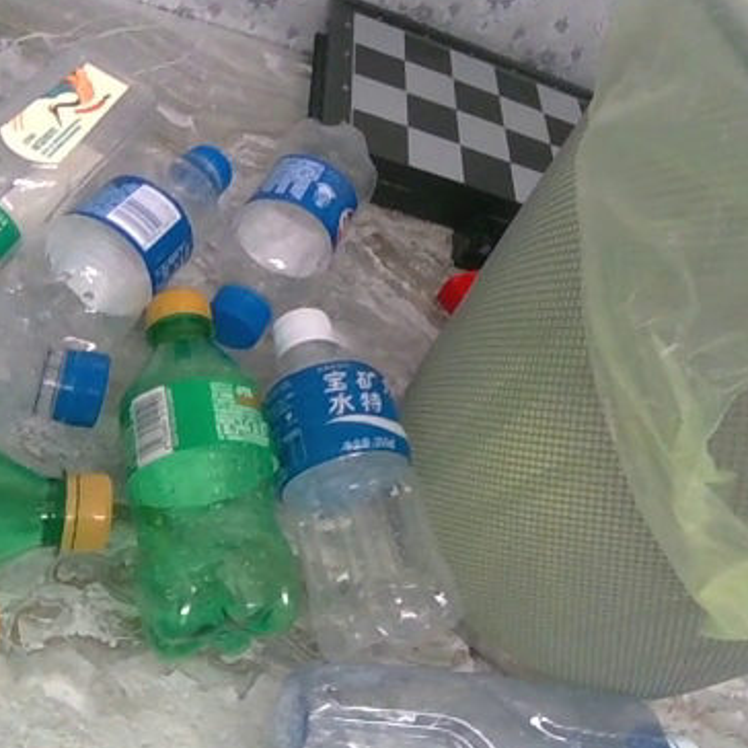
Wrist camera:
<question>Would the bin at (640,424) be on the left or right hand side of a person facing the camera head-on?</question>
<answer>Left.</answer>
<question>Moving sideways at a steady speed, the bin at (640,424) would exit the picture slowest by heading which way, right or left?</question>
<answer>Left.</answer>
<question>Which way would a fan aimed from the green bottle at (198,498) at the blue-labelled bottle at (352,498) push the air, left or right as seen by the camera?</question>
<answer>Right.</answer>
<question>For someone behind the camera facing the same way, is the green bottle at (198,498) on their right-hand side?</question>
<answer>No.</answer>
